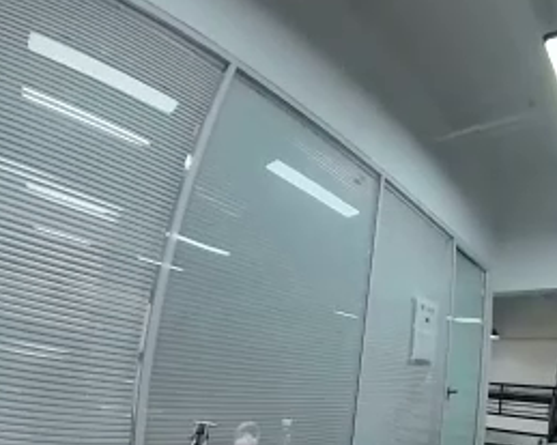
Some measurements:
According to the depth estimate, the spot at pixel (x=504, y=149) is 9.6ft from the camera.
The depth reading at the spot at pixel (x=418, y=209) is 7.1ft.
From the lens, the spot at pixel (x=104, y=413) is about 2.9ft away.
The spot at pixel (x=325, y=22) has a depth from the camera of 6.3ft.
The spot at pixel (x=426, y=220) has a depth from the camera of 7.3ft.
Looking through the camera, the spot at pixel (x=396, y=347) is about 5.7ft away.
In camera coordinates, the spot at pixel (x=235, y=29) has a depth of 4.9ft.
